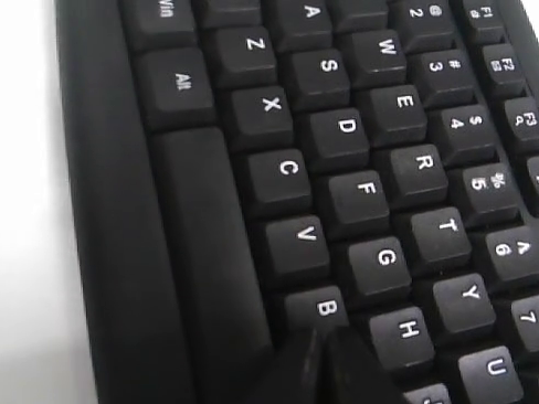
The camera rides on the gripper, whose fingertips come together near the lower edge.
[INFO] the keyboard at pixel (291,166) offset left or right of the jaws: left: 0.008 metres
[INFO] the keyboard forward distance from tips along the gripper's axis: 0.039 metres
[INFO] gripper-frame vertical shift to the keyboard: up: 0.043 metres
